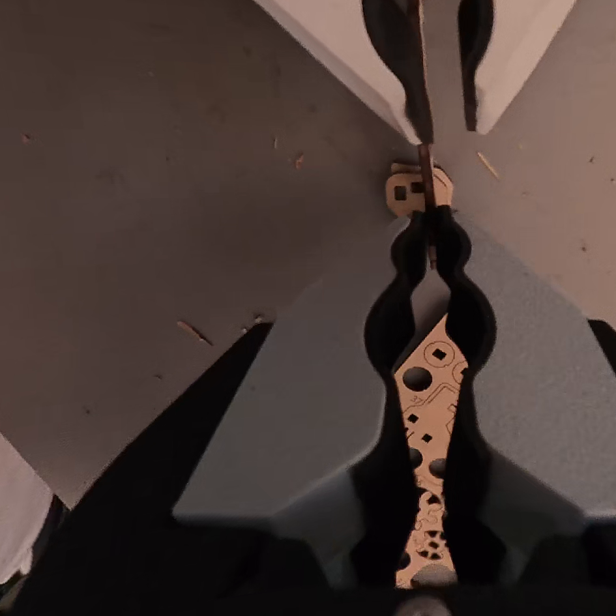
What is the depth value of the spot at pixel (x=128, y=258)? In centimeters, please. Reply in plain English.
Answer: In this image, the depth of the spot at pixel (x=128, y=258) is roughly 19 cm.
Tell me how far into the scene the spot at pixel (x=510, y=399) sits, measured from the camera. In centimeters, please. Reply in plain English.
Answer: From the lens, the spot at pixel (x=510, y=399) is about 8 cm away.
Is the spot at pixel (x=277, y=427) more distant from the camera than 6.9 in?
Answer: No
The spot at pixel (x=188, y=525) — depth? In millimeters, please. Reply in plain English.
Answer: The camera sees the spot at pixel (x=188, y=525) at a depth of 71 mm.
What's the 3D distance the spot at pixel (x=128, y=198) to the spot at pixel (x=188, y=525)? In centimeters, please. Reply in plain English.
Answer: The direct distance between the spot at pixel (x=128, y=198) and the spot at pixel (x=188, y=525) works out to 13 cm.
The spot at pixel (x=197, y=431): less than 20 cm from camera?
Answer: Yes
